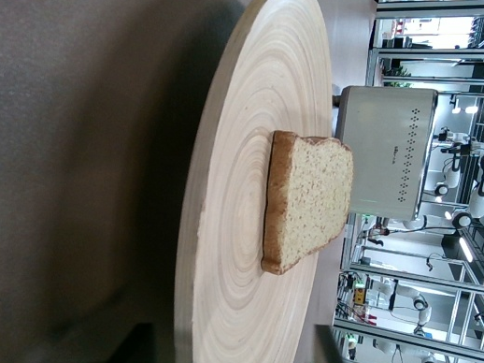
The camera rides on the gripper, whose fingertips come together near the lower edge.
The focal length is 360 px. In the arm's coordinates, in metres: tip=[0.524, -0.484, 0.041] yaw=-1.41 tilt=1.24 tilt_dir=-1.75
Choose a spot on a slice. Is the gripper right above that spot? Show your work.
Slice: pixel (310, 178)
Where the gripper would land: (196, 343)
Offset right in the picture ≈ 0.185 m
Offset up in the picture ≈ 0.027 m
Picture right, in the arm's axes = (cos(yaw), sin(yaw)) = (cos(-1.41), sin(-1.41)) = (0.160, -0.987)
Picture up, in the arm's axes = (-sin(yaw), cos(yaw)) = (0.987, 0.160)
Move = offset right × picture right + offset up × picture up = 0.185 × (0.160, -0.987) + 0.027 × (0.987, 0.160) = (0.056, -0.178) m
Goal = tip + move = (0.524, -0.484) + (0.056, -0.178) = (0.580, -0.662) m
Distance to move = √(0.056² + (-0.178)²) = 0.187 m
Lined up (within 0.02 m)? 0.187 ≥ 0.02, so no
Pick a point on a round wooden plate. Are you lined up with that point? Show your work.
Round wooden plate: pixel (239, 314)
Where the gripper would land: (196, 343)
Offset right in the picture ≈ 0.078 m
Offset up in the picture ≈ -0.045 m, ignoring height (the point only appears above the landing spot because of the viewpoint)
Picture right, in the arm's axes = (cos(yaw), sin(yaw)) = (cos(-1.41), sin(-1.41)) = (0.160, -0.987)
Picture up, in the arm's axes = (-sin(yaw), cos(yaw)) = (0.987, 0.160)
Move = offset right × picture right + offset up × picture up = 0.078 × (0.160, -0.987) + (-0.045) × (0.987, 0.160) = (-0.032, -0.084) m
Goal = tip + move = (0.524, -0.484) + (-0.032, -0.084) = (0.492, -0.568) m
Distance to move = √((-0.032)² + (-0.084)²) = 0.090 m
Lined up (within 0.02 m)? 0.090 ≥ 0.02, so no
